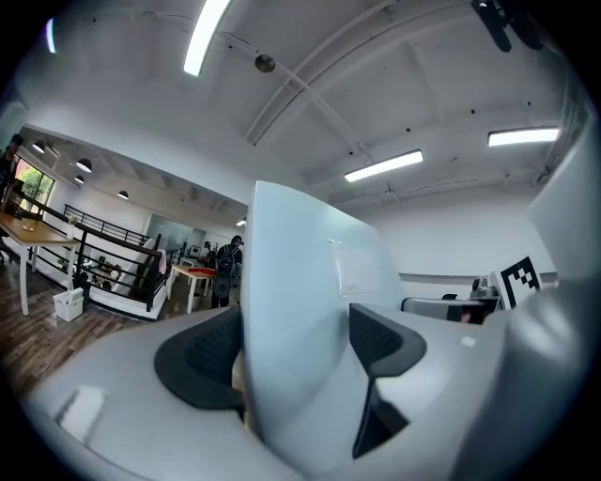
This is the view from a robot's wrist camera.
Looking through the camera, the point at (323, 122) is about 196.1 centimetres away.
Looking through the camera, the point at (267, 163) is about 272.2 centimetres away.
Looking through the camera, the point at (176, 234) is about 447.2 centimetres away.
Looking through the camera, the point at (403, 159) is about 153.7 centimetres away.
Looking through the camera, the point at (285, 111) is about 179.0 centimetres away.
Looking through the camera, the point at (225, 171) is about 217.8 centimetres away.
